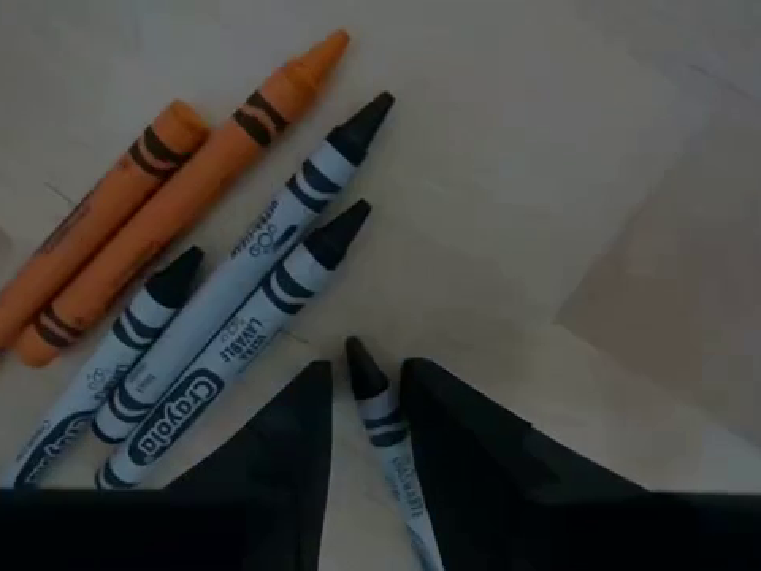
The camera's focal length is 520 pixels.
Gripper vs the grey-white crayon at pixel [313, 187] in the camera picture: move up or move down to point straight at it?
1: down
2: up
2
Please find the distance between the grey crayon at pixel [292, 284] and the gripper's fingertips.
1: 0.05 metres
2: 0.08 metres
3: 0.02 metres
4: 0.03 metres
4
